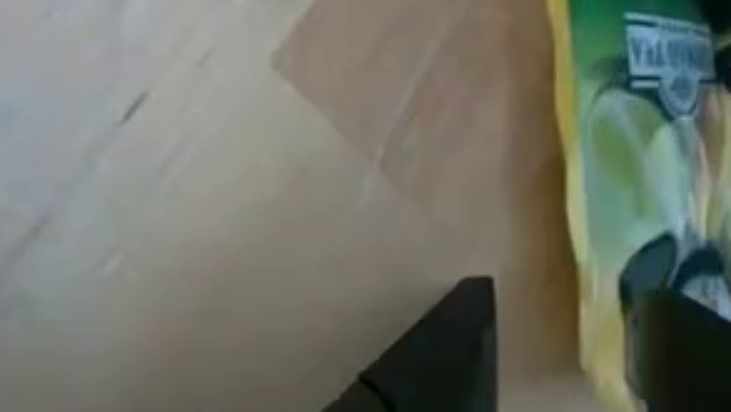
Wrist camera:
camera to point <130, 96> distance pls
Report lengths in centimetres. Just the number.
8.2

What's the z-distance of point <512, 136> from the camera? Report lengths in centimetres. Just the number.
11.2

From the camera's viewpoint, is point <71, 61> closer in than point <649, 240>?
Yes

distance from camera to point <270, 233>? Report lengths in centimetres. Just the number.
9.1

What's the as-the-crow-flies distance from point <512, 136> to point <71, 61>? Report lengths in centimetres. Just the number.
5.8

